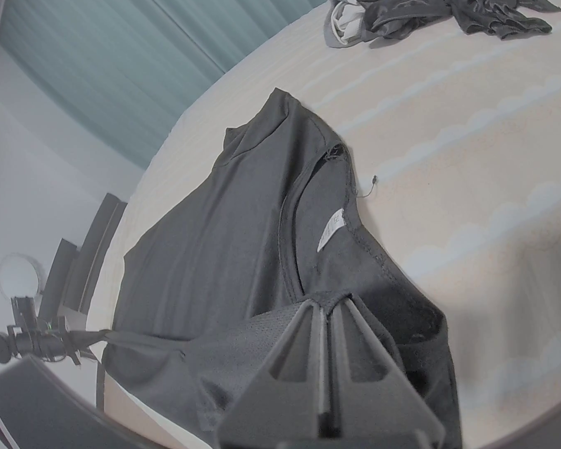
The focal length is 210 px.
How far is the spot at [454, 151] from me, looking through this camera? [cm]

11.7

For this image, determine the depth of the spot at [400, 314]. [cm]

10.3

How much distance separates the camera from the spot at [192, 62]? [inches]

50.4

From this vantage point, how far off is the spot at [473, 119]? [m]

0.110

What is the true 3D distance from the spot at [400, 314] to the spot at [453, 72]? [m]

0.227

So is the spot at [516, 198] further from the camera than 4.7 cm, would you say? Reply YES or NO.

YES

